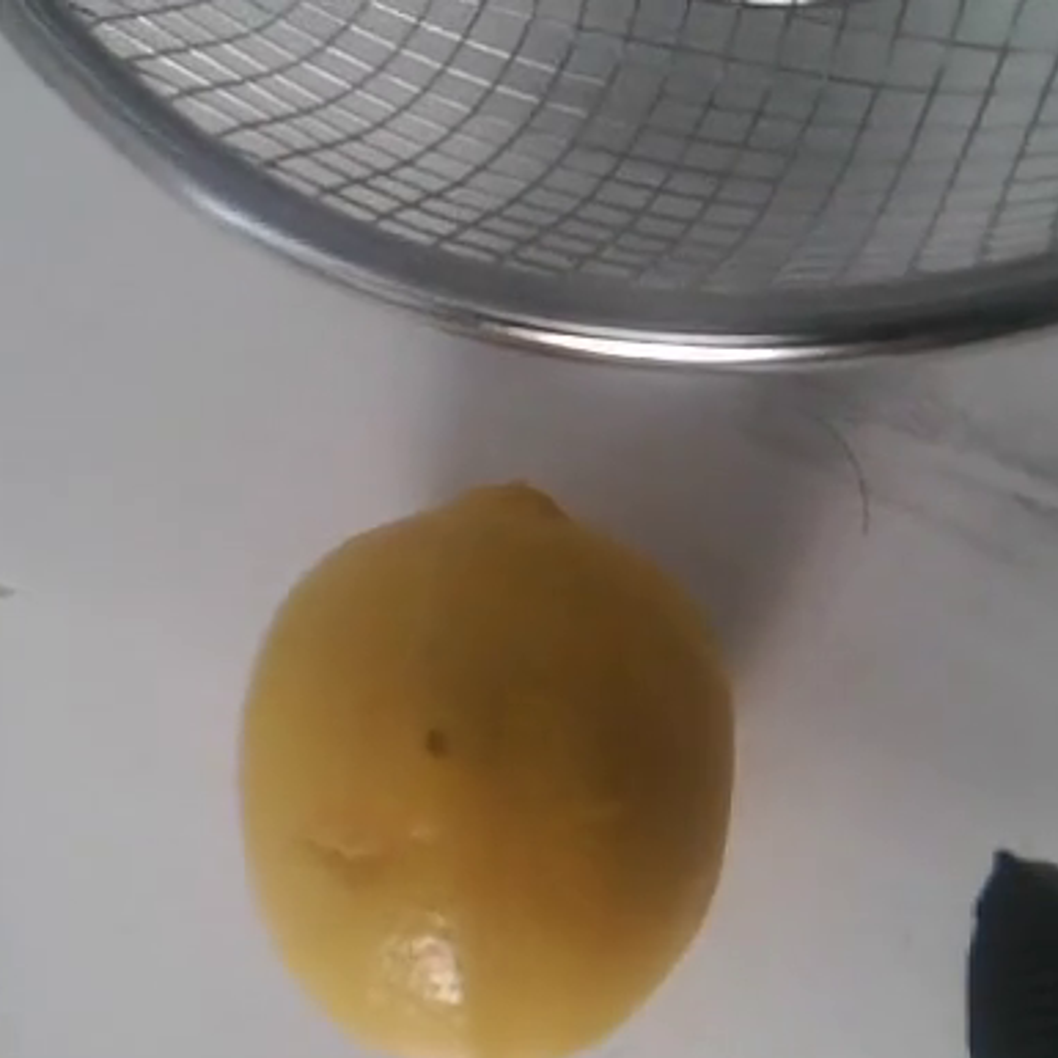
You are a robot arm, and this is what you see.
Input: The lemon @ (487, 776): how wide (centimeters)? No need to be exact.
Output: 6
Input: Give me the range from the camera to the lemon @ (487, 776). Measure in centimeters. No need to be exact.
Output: 13
